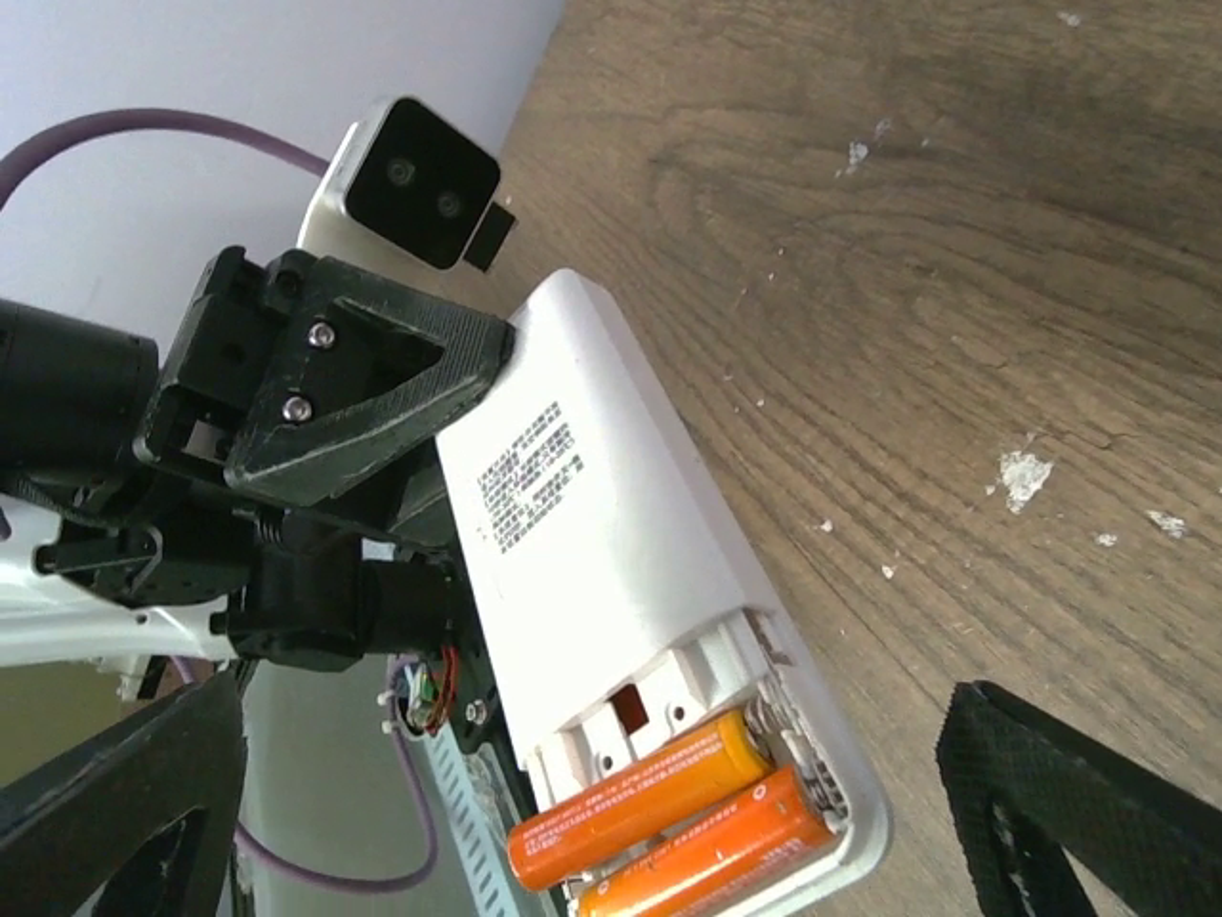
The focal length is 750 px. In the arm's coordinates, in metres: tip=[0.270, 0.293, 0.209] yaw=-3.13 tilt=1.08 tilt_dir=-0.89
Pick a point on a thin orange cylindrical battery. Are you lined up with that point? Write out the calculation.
Thin orange cylindrical battery: at (711, 763)
Where the gripper would land if lowered vertically: (710, 726)
Gap right in the image ≈ 0.001 m
Gap up in the image ≈ -0.005 m
Image right, in the arm's axes = (cos(yaw), sin(yaw)) = (cos(-3.13), sin(-3.13)) = (-1.000, -0.012)
Image up, in the arm's axes = (-sin(yaw), cos(yaw)) = (0.012, -1.000)
Move = gap right × image right + gap up × image up = 0.001 × (-1.000, -0.012) + (-0.005) × (0.012, -1.000) = (-0.001, 0.005) m
New position = tip + move = (0.270, 0.293) + (-0.001, 0.005) = (0.269, 0.298) m
Distance to move = √((-0.001)² + 0.005²) = 0.005 m
Lined up (within 0.02 m)? 0.005 < 0.02, so yes
